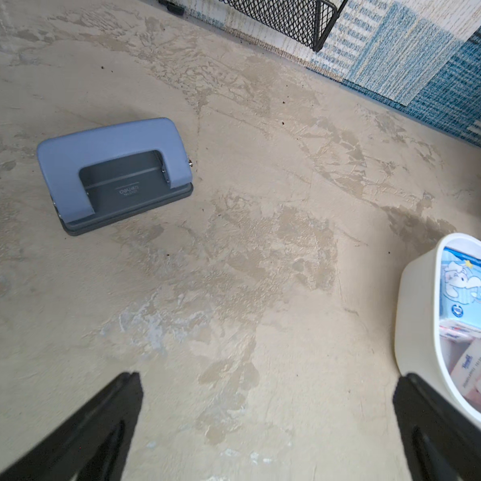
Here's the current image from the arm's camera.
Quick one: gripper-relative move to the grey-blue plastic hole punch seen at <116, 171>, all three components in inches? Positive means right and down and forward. [-5.0, -1.2, +6.2]
